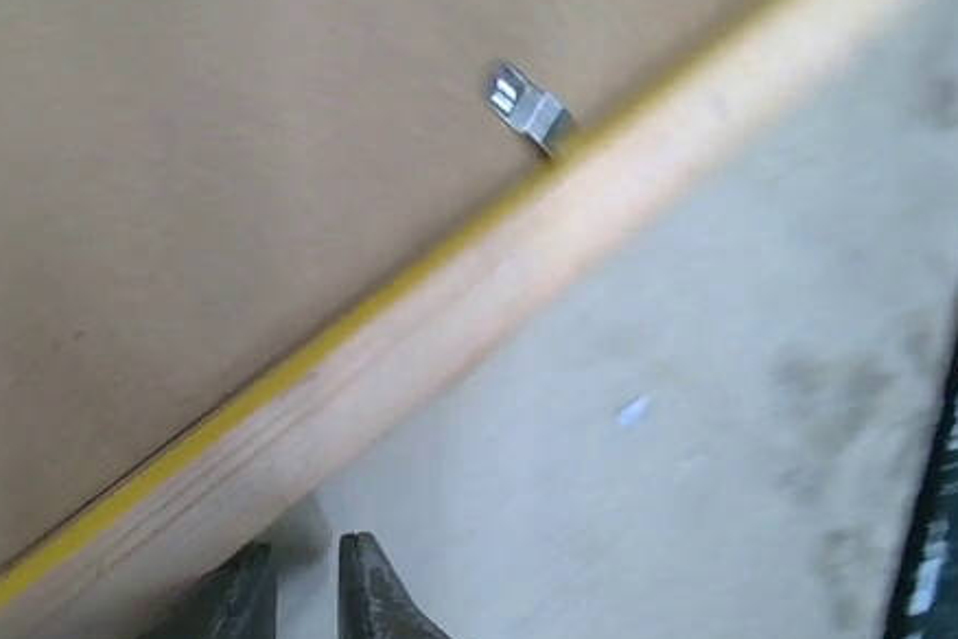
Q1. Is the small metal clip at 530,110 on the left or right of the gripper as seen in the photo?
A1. right

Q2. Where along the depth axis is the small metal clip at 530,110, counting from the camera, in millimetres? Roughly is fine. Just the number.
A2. 152

